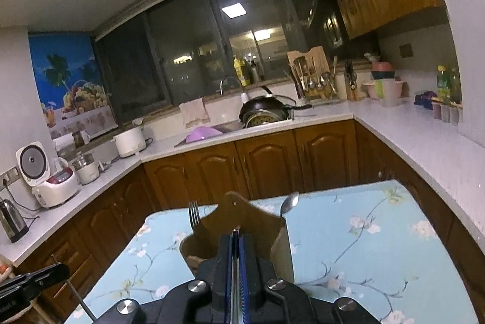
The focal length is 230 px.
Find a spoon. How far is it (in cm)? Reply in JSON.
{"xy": [288, 204], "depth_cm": 29.8}
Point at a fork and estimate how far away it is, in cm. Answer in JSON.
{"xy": [194, 216], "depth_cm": 35.3}
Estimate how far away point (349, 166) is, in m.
1.219
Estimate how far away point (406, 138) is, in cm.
60.6
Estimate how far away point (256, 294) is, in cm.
7.1
